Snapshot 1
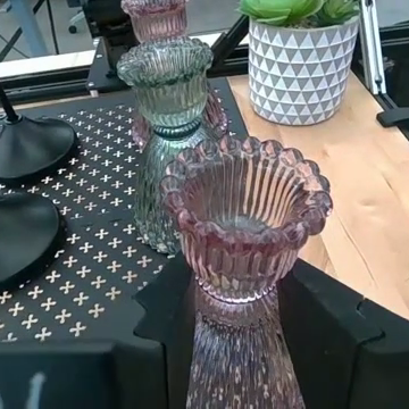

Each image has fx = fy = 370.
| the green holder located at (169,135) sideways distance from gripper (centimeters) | left: 2.7 |
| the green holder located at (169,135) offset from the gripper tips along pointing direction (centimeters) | 6.9 |
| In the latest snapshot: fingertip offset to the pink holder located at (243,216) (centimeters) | right: 0.0; up: 1.9; back: 0.2 |
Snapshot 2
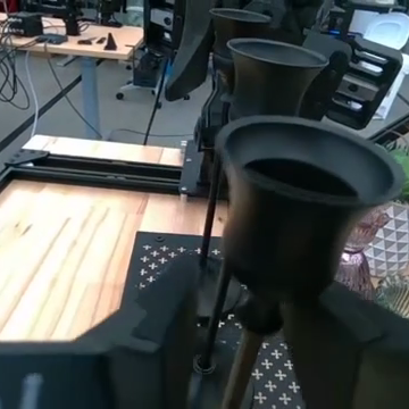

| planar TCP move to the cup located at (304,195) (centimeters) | right: 0.7; up: 3.6 |
